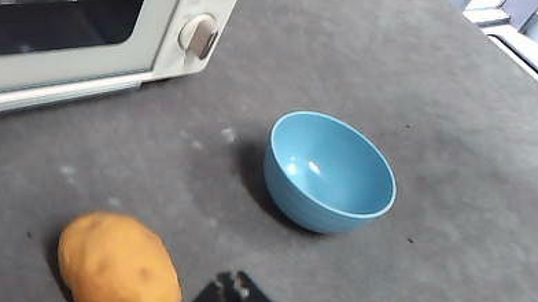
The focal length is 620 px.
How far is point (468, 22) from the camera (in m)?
1.033
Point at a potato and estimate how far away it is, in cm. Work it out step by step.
Position in the image: (120, 275)
Opposite edges: (71, 300), (166, 250)
Span in pixels = √((166 - 71)² + (300 - 250)²) = 107 px
Actual span ≈ 6.8 cm
Distance = focal length × actual span / span in pixels = 620 × 6.8 / 107 = 39.4 cm
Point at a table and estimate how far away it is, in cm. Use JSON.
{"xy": [439, 151], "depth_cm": 72.3}
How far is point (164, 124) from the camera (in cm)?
57.1
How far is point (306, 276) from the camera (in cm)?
51.1
